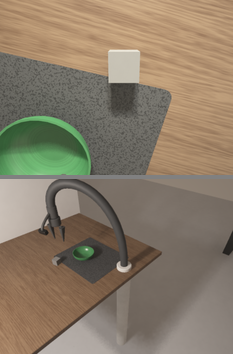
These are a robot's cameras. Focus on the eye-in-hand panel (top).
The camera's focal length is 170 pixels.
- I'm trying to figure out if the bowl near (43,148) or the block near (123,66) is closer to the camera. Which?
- Looks like the block.
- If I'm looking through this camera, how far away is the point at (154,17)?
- Roughly 0.213 metres.
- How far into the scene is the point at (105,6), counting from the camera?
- Looks like 0.210 metres.
